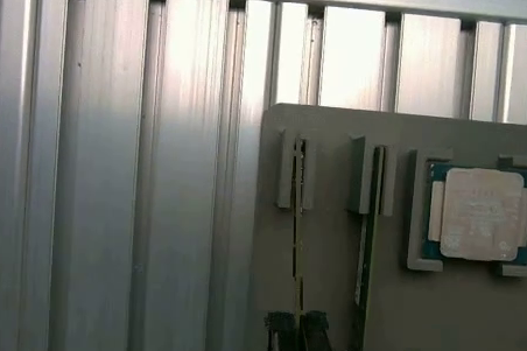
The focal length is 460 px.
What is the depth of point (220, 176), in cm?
23.3
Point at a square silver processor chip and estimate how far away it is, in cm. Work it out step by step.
Pixel: (484, 211)
Edge pixels: (476, 259), (483, 169)
Size in the image = sqrt((483 - 476)^2 + (259 - 169)^2) = 90 px
Actual size: about 4.2 cm
Distance from the camera = focal length * actual size / size in the image = 460 * 4.2 / 90 = 21.5 cm
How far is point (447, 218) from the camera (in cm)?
21.5
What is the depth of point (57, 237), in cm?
22.8
